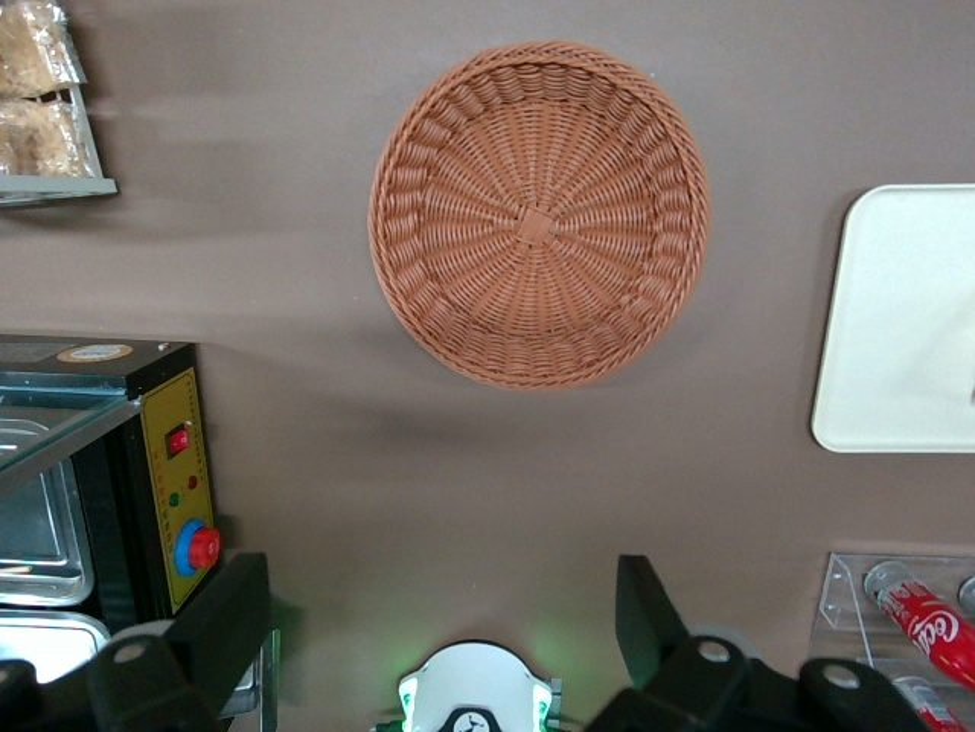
To be level with the round reddish-brown wicker basket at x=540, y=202, the gripper must still advance 0.410 m.
The lateral and vertical move bringing the gripper in line with the round reddish-brown wicker basket is 0.059 m to the right and 0.145 m up.
